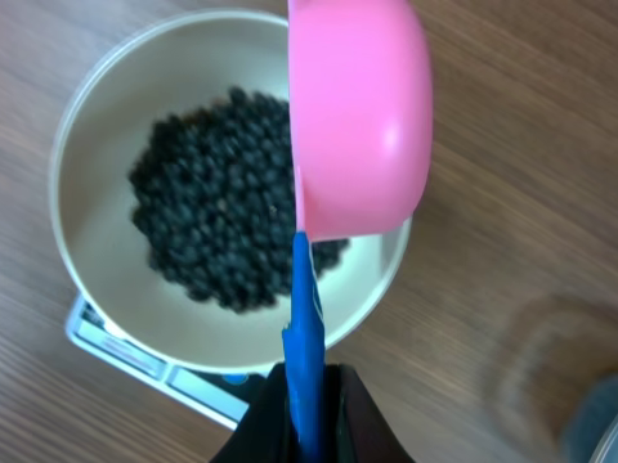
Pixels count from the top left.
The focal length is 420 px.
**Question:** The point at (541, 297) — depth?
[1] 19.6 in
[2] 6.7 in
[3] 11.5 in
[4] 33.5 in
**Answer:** [3]

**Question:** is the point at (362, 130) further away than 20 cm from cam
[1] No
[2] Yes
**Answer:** [1]

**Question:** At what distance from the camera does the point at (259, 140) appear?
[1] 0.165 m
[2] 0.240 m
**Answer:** [2]

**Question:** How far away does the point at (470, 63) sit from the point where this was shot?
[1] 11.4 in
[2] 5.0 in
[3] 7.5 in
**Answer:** [1]

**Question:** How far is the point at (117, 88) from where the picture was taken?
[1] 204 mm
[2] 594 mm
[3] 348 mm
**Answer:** [1]

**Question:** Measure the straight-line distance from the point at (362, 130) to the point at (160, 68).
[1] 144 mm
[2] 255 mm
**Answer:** [1]

